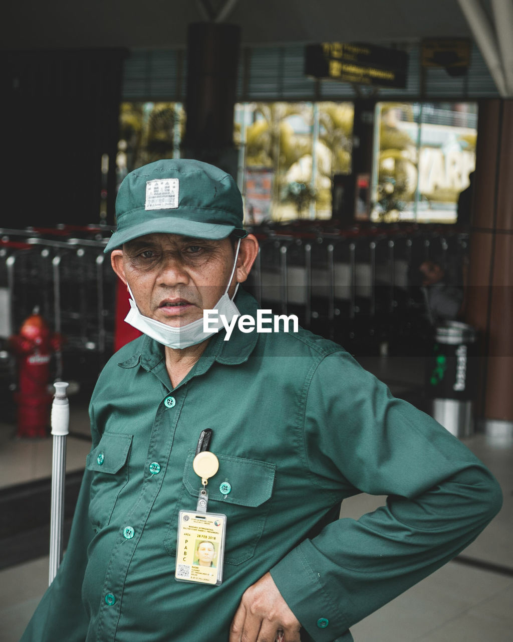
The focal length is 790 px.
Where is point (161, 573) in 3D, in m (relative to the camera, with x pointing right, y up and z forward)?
(-0.17, -0.45, 1.41)

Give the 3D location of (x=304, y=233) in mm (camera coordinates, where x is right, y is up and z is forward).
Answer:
(508, 922, 8414)

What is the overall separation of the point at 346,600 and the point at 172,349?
0.57m

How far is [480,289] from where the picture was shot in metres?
6.35

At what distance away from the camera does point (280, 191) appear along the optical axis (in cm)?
2423

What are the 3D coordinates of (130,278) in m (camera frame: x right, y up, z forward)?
(-0.24, 0.08, 1.52)

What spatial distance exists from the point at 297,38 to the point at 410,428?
34.8 feet

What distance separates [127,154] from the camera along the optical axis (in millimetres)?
19344

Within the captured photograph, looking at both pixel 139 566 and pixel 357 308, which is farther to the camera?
pixel 357 308

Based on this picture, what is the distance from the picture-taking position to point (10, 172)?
14.0 metres

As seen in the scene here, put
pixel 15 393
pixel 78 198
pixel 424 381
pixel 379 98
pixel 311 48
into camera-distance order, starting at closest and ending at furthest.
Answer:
pixel 15 393 < pixel 424 381 < pixel 311 48 < pixel 78 198 < pixel 379 98

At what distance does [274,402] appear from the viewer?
1.37 metres

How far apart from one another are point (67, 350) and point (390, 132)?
17484 mm

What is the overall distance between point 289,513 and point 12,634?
2.20 metres

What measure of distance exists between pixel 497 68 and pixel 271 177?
15571mm

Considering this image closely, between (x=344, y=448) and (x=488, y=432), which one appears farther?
(x=488, y=432)

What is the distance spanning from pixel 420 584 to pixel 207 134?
863 centimetres

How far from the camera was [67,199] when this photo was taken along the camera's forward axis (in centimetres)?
1438

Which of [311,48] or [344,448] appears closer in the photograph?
[344,448]

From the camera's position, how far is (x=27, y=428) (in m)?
5.59

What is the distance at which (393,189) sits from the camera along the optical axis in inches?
822

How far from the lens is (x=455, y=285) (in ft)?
23.6

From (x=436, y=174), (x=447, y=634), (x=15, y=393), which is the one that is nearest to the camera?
(x=447, y=634)
